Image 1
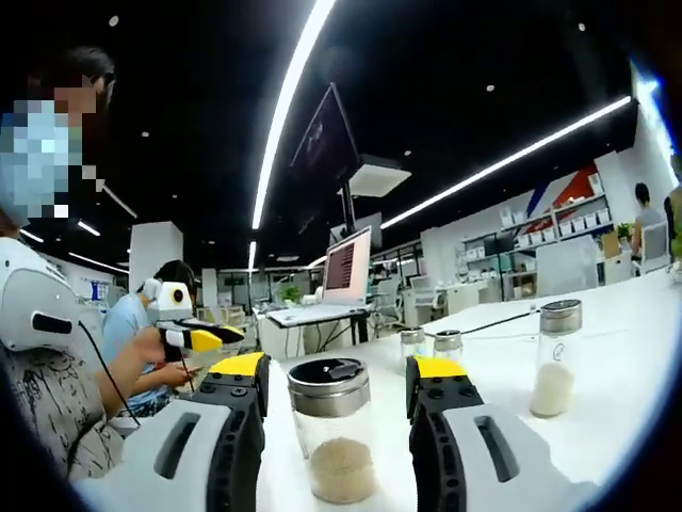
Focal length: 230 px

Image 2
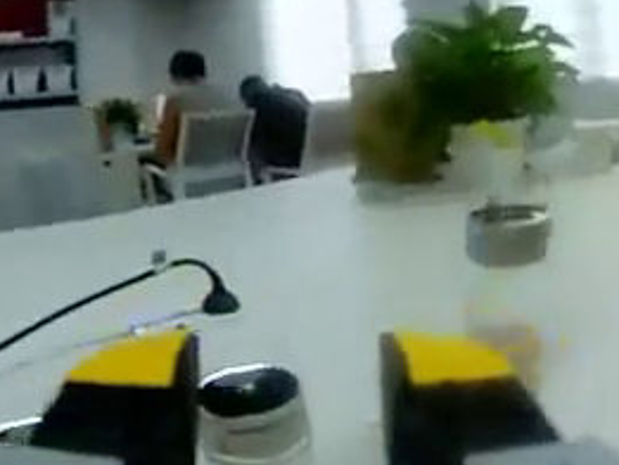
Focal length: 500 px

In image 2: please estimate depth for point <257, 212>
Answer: 0.95 m
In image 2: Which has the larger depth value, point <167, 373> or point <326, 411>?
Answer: point <326, 411>
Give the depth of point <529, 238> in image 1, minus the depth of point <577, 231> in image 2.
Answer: 2.96 m
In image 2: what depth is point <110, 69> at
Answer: 4.56 m
